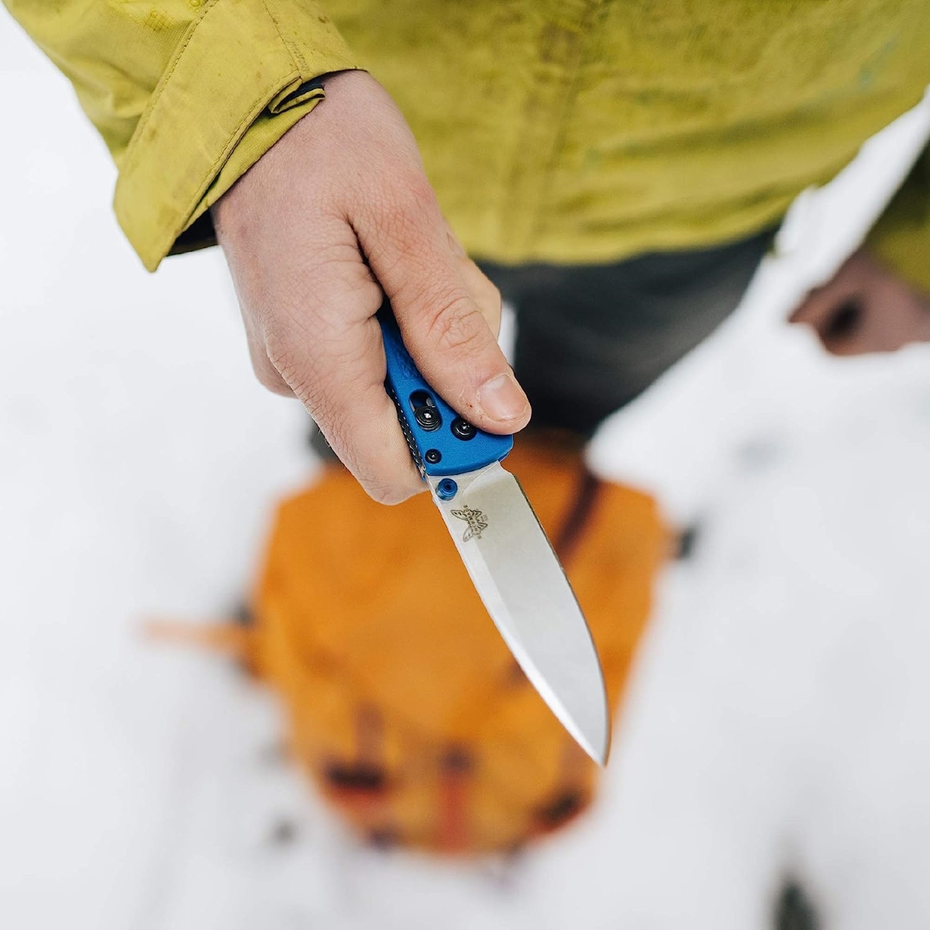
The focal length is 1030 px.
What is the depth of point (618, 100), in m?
0.272
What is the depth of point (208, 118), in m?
0.236
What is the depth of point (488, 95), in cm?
27.6
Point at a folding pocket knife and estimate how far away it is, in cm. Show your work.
Position in the image: (501, 548)
Opposite edges: (378, 313), (605, 759)
Size in the image = √((605 − 378)² + (759 − 313)²) = 500 px
Real size ≈ 12.4 cm
Distance from the camera = focal length × real size / size in the image = 1030 × 12.4 / 500 = 25.5 cm
